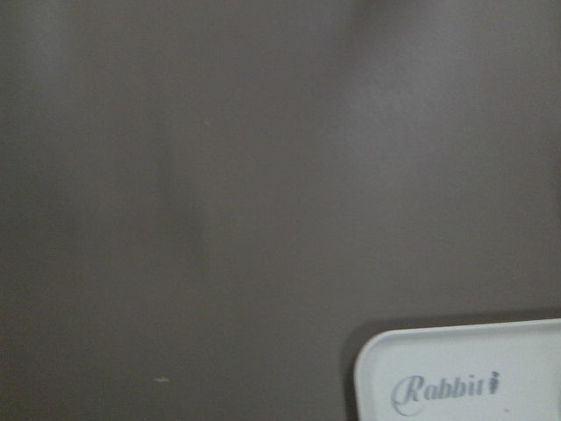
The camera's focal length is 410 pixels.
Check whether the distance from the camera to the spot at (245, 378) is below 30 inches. yep
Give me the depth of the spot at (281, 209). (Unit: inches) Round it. 13 inches
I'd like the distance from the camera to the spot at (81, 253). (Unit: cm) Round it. 31 centimetres
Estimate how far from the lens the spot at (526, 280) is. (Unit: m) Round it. 0.34 metres
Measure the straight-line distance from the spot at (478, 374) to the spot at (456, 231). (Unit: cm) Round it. 11 centimetres
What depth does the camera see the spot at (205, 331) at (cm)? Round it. 31 centimetres
